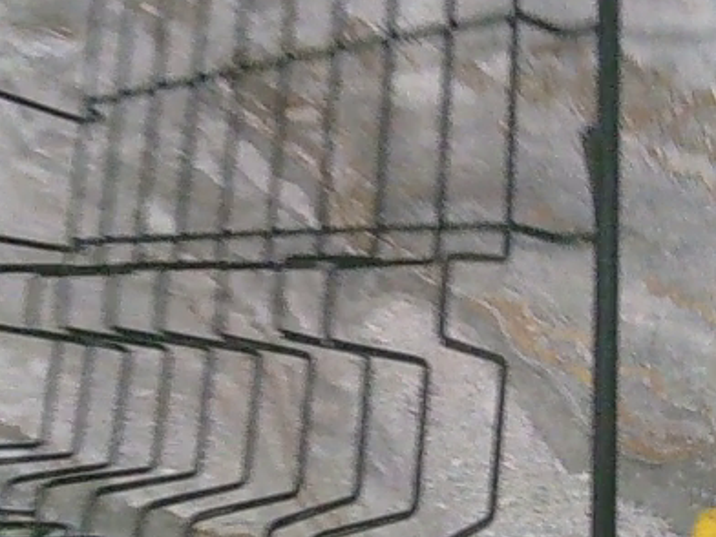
is point x=276, y=95 closer than 20 cm to the camera
Format: JSON
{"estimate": false}
Guess how far point x=550, y=428 is from the lens. In cm, please. Format: JSON
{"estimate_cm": 26.1}
Find out if point x=499, y=210 is farther than 60 cm from the camera
Format: JSON
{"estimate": false}
How long would a straight line from point x=276, y=95 to point x=242, y=154 be in cm? Format: JSON
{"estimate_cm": 3.3}
At what distance from the camera does point x=355, y=463 appear in cm? Format: JSON
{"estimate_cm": 29.2}
Quick check: how far is point x=355, y=463 from point x=550, y=428 in cm? Format: JSON
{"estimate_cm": 8.1}
Tell me the distance from the viewpoint to point x=523, y=386. In cm, please. Format: JSON
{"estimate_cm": 26.8}
Distance from point x=499, y=210 to point x=125, y=10 in cm? Format: JSON
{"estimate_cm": 25.9}
